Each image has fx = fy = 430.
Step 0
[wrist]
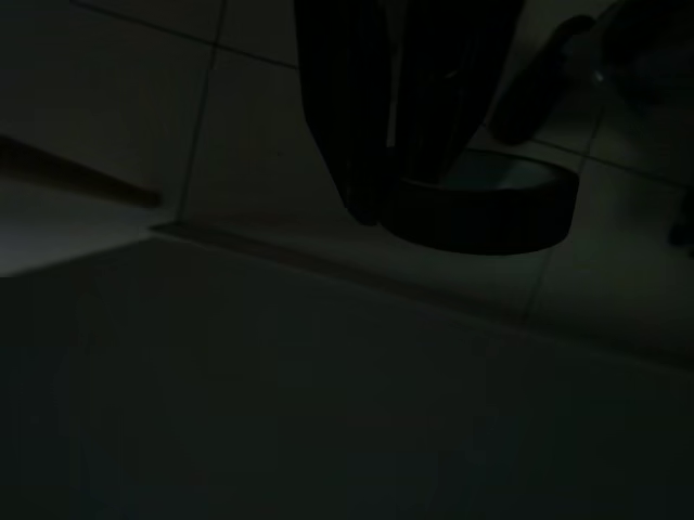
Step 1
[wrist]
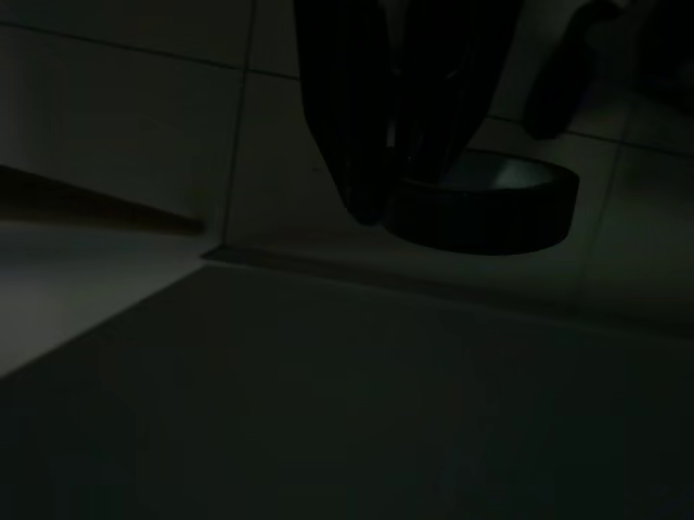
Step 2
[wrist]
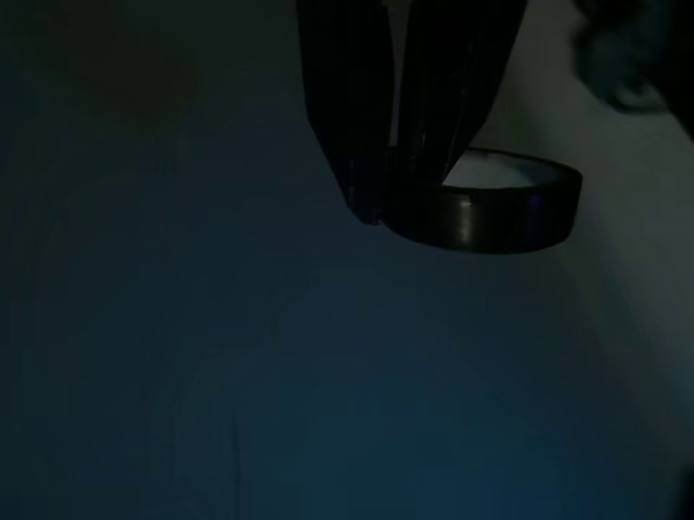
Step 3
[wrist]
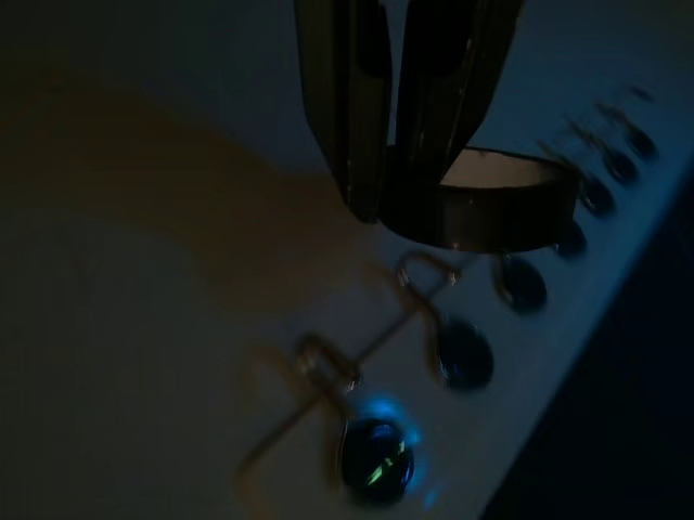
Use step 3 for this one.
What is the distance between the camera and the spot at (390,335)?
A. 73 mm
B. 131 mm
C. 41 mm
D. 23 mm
B.
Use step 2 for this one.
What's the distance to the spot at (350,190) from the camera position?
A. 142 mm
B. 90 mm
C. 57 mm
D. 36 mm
B.
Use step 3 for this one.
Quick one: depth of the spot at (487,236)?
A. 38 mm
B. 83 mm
B.
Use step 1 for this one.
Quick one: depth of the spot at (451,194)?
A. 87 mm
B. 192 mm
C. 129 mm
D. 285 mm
A.
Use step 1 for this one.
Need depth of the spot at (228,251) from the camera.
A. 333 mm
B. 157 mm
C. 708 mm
C.
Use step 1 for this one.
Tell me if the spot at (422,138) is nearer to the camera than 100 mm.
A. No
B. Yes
B.
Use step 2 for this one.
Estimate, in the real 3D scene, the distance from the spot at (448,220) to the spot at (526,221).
14 mm.
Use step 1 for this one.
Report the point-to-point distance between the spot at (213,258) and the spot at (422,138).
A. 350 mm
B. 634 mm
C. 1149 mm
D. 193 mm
B.
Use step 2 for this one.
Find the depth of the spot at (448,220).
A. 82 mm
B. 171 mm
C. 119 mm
A.
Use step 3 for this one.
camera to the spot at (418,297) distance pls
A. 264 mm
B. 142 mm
B.
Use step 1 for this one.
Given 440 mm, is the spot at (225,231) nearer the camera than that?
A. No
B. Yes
A.
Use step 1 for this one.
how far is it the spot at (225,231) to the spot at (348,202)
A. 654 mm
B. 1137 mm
A.
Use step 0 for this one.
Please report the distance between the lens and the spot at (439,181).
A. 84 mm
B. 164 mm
A.
